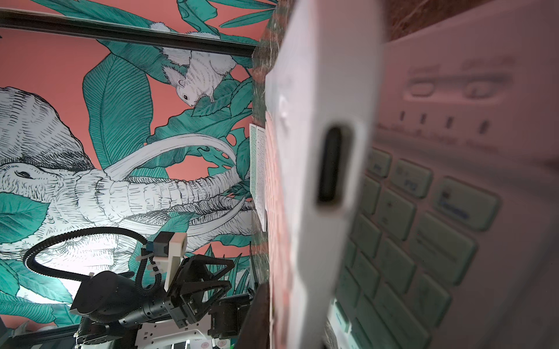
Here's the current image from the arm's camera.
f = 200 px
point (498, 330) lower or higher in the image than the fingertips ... lower
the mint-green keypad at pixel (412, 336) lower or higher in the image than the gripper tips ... lower
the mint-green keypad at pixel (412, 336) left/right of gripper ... right
